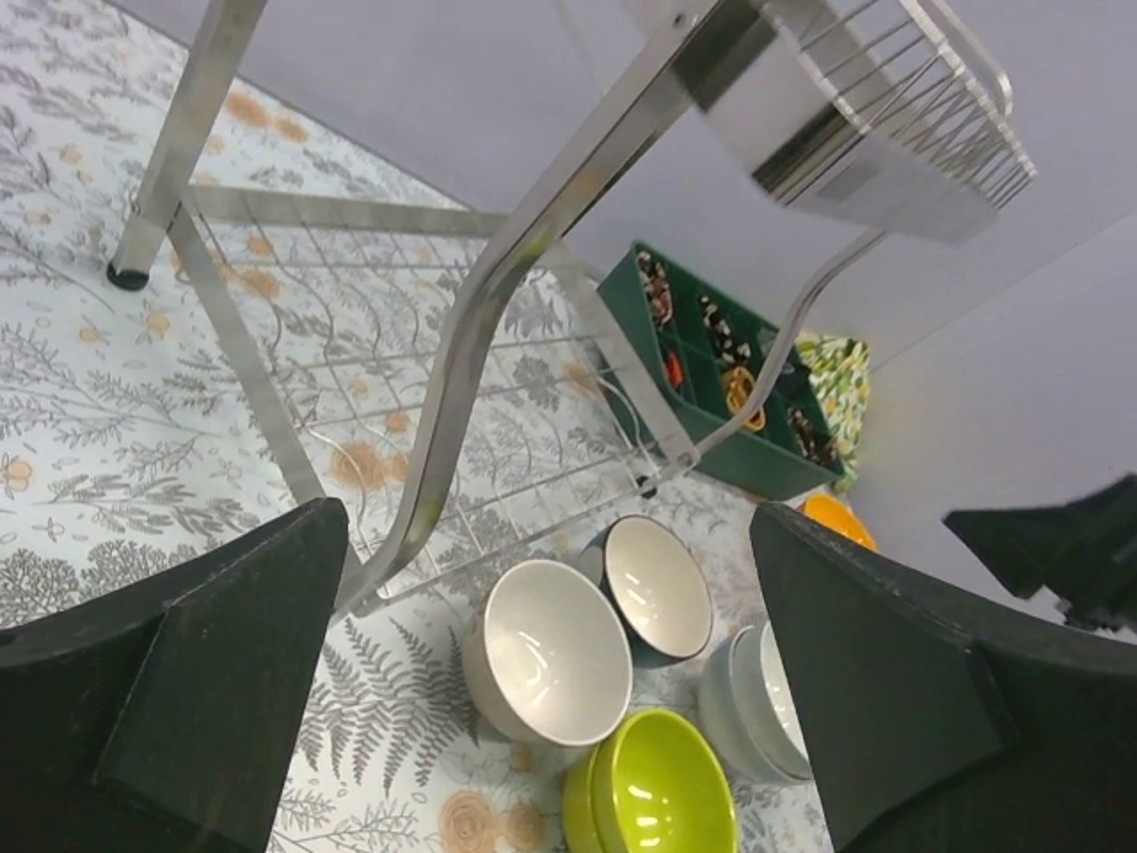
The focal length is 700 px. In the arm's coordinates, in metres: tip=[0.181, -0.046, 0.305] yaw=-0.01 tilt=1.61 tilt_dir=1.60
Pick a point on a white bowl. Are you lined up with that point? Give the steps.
White bowl: pixel (546, 658)
Going straight down, the gripper lands at: (151, 803)
Gap right in the picture ≈ 0.210 m
Gap up in the picture ≈ 0.126 m
Picture right, in the arm's axes = (cos(yaw), sin(yaw)) = (cos(-0.01), sin(-0.01)) = (1.000, -0.010)
Picture up, in the arm's axes = (-sin(yaw), cos(yaw)) = (0.010, 1.000)
Move = gap right × picture right + gap up × picture up = 0.210 × (1.000, -0.010) + 0.126 × (0.010, 1.000) = (0.211, 0.124) m
Target = tip + move = (0.181, -0.046) + (0.211, 0.124) = (0.392, 0.078) m
Length of the move = √(0.211² + 0.124²) = 0.245 m
Lined up (within 0.02 m)? 0.245 ≥ 0.02, so no
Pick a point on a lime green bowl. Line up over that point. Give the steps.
Lime green bowl: pixel (661, 791)
Going straight down, the gripper lands at: (151, 803)
Gap right in the picture ≈ 0.293 m
Gap up in the picture ≈ 0.050 m
Picture right, in the arm's axes = (cos(yaw), sin(yaw)) = (cos(-0.01), sin(-0.01)) = (1.000, -0.010)
Picture up, in the arm's axes = (-sin(yaw), cos(yaw)) = (0.010, 1.000)
Move = gap right × picture right + gap up × picture up = 0.293 × (1.000, -0.010) + 0.050 × (0.010, 1.000) = (0.293, 0.047) m
Target = tip + move = (0.181, -0.046) + (0.293, 0.047) = (0.474, 0.001) m
Length of the move = √(0.293² + 0.047²) = 0.297 m
Lined up before moving (within 0.02 m)? 0.297 ≥ 0.02, so no
